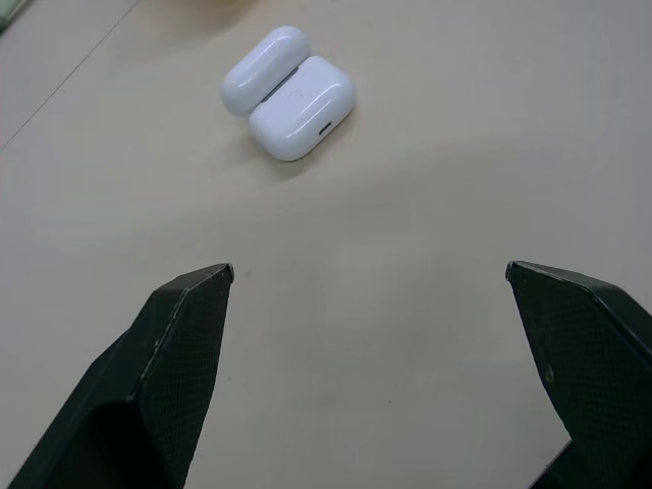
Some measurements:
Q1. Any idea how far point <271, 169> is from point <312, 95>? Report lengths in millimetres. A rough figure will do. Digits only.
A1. 37

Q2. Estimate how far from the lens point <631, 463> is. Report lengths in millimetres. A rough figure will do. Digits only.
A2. 63

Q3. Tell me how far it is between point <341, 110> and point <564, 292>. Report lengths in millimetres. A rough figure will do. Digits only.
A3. 118

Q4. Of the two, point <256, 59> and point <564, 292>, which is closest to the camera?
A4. point <564, 292>

